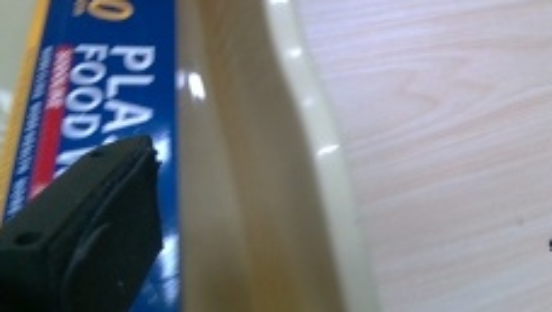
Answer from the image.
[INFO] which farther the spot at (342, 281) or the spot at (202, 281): spot at (202, 281)
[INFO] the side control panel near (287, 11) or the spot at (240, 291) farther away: Side control panel not visible
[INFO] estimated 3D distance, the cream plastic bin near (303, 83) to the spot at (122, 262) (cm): 8.3
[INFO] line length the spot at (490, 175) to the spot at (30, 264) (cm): 30.8
